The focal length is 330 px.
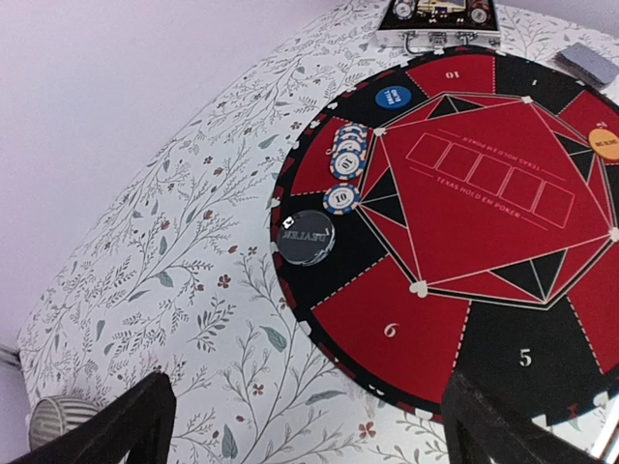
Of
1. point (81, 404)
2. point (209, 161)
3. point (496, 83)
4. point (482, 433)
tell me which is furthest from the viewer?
point (209, 161)

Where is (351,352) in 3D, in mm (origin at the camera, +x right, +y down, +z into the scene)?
(37, 104, 261)

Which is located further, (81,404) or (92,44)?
(92,44)

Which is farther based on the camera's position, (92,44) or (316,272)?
(92,44)

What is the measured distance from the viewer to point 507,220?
0.886 ft

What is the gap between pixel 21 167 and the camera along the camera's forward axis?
375 millimetres

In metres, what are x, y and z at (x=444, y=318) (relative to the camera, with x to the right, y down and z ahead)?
(0.113, 0.074, 0.248)

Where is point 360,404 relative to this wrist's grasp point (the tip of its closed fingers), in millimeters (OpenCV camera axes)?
(42, 90, 143)

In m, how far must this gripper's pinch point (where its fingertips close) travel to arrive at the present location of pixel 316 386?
0.182

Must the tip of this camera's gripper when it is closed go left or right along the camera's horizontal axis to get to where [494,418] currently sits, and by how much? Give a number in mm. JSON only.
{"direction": "right", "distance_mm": 45}

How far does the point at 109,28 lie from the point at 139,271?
37.7 cm

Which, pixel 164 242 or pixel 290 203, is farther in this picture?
pixel 164 242

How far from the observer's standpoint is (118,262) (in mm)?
429

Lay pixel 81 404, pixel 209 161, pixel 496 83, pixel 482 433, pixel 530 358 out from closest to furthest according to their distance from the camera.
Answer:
pixel 482 433, pixel 530 358, pixel 81 404, pixel 496 83, pixel 209 161

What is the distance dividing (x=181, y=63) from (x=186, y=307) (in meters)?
0.416

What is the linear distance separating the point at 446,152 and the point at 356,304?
0.193 meters

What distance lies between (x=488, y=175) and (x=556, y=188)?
0.246ft

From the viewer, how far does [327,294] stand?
11.69 inches

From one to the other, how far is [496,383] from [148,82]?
2.013 ft

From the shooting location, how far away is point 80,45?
1.198 feet

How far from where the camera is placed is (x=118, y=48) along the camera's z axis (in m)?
0.411

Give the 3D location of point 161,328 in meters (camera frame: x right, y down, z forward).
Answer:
(-0.167, 0.115, 0.342)

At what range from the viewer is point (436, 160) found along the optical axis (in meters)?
0.334

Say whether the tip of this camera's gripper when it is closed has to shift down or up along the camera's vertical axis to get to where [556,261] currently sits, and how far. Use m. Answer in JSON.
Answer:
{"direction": "up", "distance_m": 0.022}

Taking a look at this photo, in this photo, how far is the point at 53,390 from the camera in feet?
1.136

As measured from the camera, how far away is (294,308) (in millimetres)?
300

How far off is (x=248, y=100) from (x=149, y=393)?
52.7 centimetres
